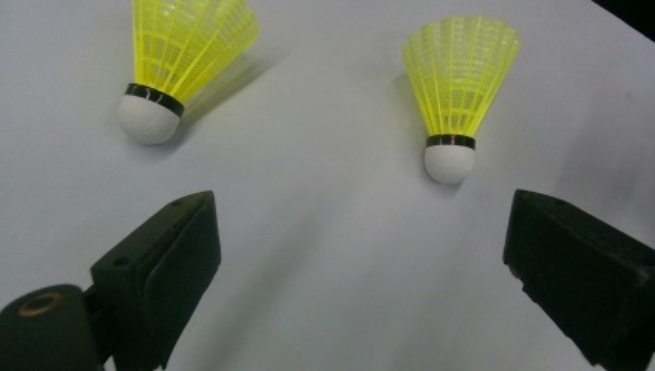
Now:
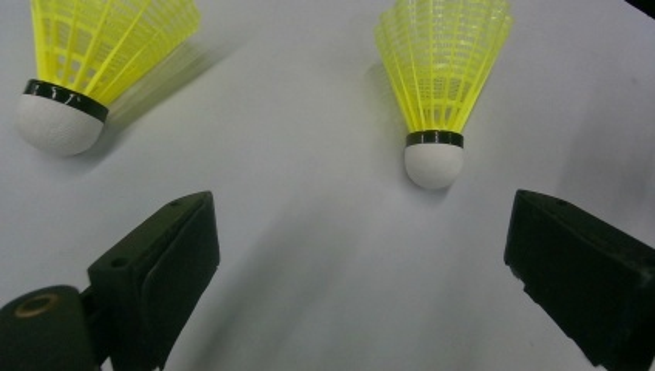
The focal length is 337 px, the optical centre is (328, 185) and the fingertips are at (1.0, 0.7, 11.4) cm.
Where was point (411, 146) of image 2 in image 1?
[430, 147]
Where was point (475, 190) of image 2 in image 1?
[483, 187]
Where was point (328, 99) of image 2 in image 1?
[359, 105]
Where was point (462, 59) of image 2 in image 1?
[477, 76]
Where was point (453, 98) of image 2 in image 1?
[468, 107]
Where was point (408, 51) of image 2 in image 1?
[431, 68]
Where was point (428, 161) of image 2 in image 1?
[445, 160]
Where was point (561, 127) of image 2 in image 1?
[561, 134]
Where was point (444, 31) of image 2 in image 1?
[462, 52]
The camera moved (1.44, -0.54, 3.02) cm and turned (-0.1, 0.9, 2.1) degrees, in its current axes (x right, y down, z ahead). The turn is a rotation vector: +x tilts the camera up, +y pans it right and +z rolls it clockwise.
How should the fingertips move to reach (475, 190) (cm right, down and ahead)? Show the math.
Same point in image 1: (483, 187)
Lens distortion: small
With the camera's turn undone = (483, 187) rotated by (0.1, -0.9, -2.1) degrees = (477, 181)
Disparity in y = 181 - 190 = -9 px, too small to triangulate
Depth by eye ≈ 17.3 cm
Right of the camera = (x - centre x) * depth / focal length = (475 - 328) * 17.3 / 337 = 7.5 cm
Down from the camera = (y - centre y) * depth / focal length = (190 - 185) * 17.3 / 337 = 0.3 cm
From the fingertips = (right, down, depth) - fingertips = (7.5, 0.3, 17.3) - (1.0, 0.7, 11.4) = (6.5, -0.4, 5.9) cm
Is that point where the fingertips would close? no
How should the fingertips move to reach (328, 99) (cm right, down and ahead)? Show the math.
Same point in image 1: (359, 105)
Lens distortion: small
With the camera's turn undone = (359, 105) rotated by (0.1, -0.9, -2.1) degrees = (351, 103)
Disparity in x = 351 - 328 = 23 px
Pixels from centre = 351 - 328 = 23 px
Depth = (focal length * move right - pixels from centre * move ahead) / disparity = (337 * 1.44 - 23 * 3.02) / 23 = (485.28 - 69.46) / 23 = 415.82 / 23 = 18.1 cm
Right of the camera = (x - centre x) * depth / focal length = (328 - 328) * 18.1 / 337 = 0.0 cm
Down from the camera = (y - centre y) * depth / focal length = (99 - 185) * 18.1 / 337 = -4.6 cm
From the fingertips = (right, down, depth) - fingertips = (0.0, -4.6, 18.1) - (1.0, 0.7, 11.4) = (-1.0, -5.3, 6.7) cm
Is that point where the fingertips would close? no
